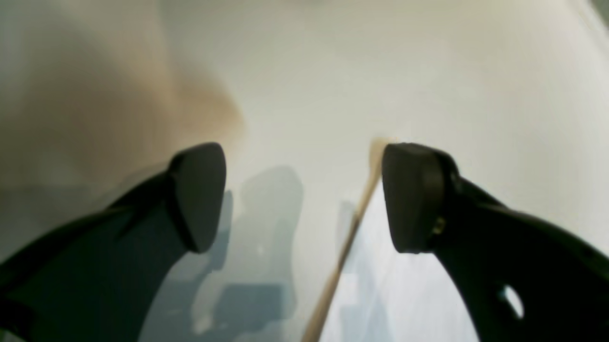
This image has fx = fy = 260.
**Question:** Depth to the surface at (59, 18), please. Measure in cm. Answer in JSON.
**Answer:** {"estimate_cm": 16}

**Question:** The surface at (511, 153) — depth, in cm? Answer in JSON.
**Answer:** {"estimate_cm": 22}

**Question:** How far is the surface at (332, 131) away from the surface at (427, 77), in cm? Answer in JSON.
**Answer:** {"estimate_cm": 10}

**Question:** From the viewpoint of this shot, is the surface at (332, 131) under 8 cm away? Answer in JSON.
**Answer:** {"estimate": false}

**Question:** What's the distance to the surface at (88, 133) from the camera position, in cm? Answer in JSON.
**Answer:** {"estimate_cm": 15}

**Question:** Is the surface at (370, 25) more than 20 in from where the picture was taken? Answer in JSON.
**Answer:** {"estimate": false}

